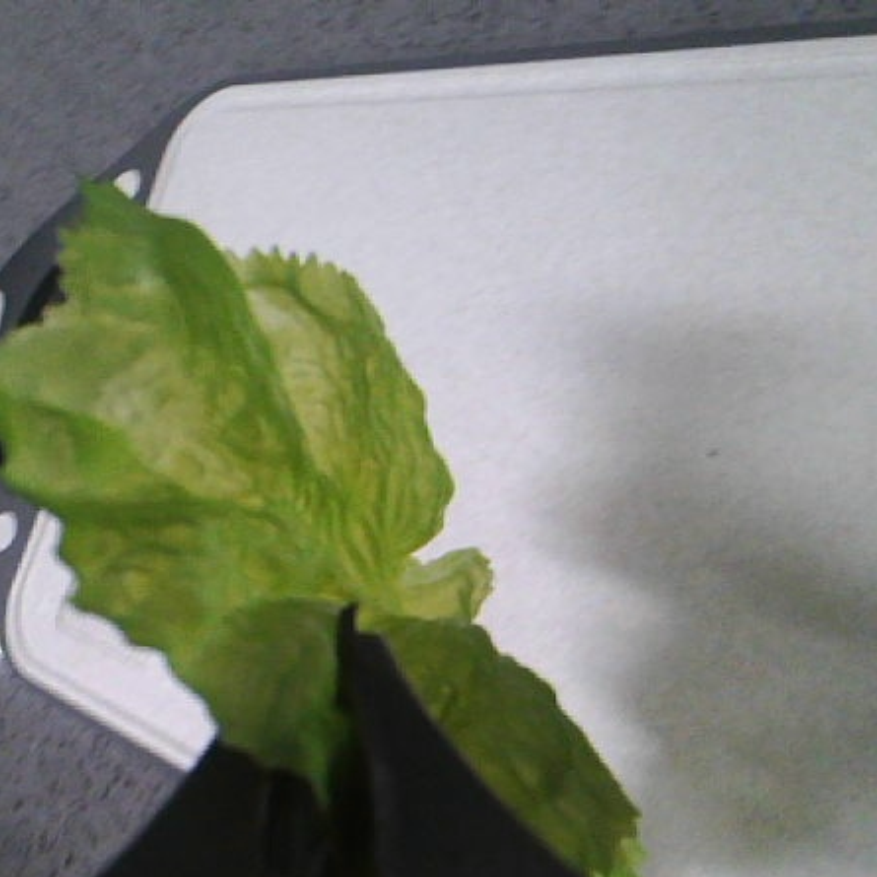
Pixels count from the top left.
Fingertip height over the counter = 14.0 cm.
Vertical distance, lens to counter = 24.0 cm.
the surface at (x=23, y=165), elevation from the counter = 0.0 cm.
